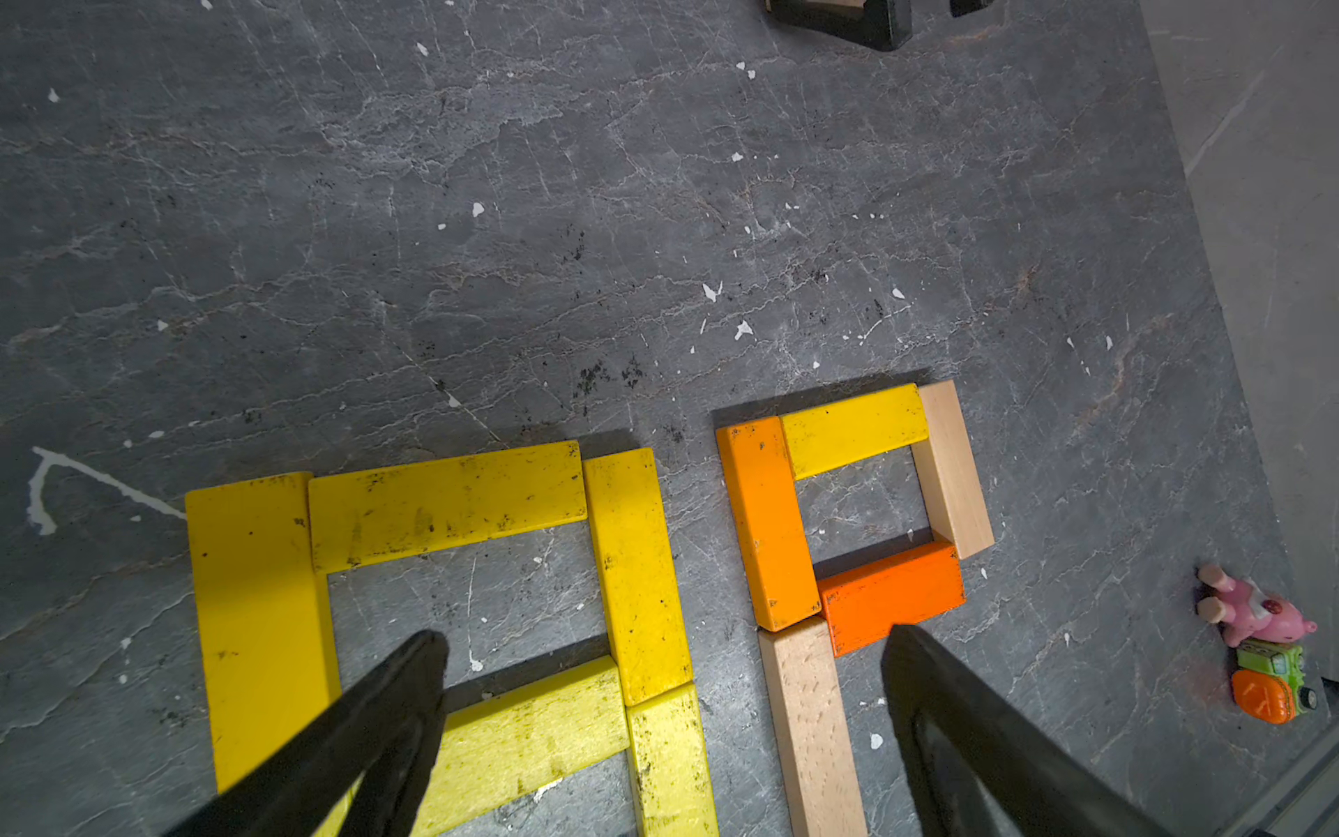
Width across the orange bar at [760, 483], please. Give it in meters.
0.031 m.
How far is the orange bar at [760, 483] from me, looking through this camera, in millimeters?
214 mm.
